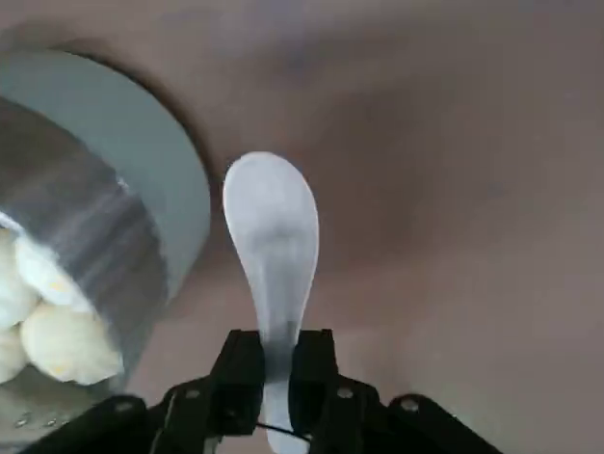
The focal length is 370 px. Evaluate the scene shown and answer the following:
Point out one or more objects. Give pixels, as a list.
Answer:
- white spoon (273,229)

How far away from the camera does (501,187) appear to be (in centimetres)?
36.7

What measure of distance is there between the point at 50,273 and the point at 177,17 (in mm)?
222

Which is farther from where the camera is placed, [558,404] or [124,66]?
[558,404]

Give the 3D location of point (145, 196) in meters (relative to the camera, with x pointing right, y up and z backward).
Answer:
(-0.104, 0.020, -0.248)

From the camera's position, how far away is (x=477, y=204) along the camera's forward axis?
378 millimetres

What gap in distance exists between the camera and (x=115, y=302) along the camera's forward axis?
0.666 ft

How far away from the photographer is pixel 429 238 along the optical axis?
40.2cm

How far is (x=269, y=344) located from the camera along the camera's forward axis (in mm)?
138

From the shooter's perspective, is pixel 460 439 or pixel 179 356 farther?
pixel 179 356

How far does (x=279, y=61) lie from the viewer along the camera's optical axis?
0.318m

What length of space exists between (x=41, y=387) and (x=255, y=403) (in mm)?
303

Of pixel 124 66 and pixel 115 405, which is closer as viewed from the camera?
pixel 115 405

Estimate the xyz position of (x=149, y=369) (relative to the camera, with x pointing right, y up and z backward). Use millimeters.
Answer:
(-224, -210, -544)

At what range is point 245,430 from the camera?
11.0 cm

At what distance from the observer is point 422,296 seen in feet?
1.459

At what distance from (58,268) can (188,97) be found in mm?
213

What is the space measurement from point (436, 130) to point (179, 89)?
0.236 metres
